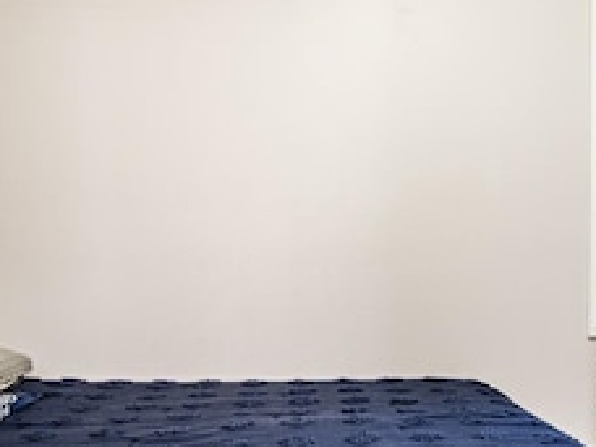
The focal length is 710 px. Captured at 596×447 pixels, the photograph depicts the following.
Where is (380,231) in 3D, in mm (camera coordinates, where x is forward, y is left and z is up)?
(3038, -366, -42)

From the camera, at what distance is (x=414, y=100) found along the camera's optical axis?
3.08 m

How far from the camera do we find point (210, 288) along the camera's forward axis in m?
3.02

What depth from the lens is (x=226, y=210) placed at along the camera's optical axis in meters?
3.04

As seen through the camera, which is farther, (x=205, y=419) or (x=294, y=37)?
(x=294, y=37)

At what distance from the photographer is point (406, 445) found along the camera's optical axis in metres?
1.63

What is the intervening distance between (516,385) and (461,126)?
1.16 meters

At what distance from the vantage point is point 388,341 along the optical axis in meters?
3.01

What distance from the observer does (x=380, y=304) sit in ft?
9.90

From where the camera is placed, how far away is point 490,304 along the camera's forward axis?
3.02 metres

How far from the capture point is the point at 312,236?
3034mm

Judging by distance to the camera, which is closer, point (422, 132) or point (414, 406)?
point (414, 406)

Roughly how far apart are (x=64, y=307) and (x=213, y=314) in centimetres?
62

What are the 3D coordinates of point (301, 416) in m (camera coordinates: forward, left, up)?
(2.02, -0.02, -0.57)

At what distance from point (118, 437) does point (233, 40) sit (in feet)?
5.96

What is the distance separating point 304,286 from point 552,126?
1.30 m

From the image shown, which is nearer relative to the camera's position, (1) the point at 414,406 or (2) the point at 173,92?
(1) the point at 414,406

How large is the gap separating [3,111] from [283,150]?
3.79ft

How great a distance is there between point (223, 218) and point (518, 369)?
4.74 ft

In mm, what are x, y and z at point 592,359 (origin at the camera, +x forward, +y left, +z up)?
(2996, -1312, -606)

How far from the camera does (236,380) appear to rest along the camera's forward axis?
9.74 ft
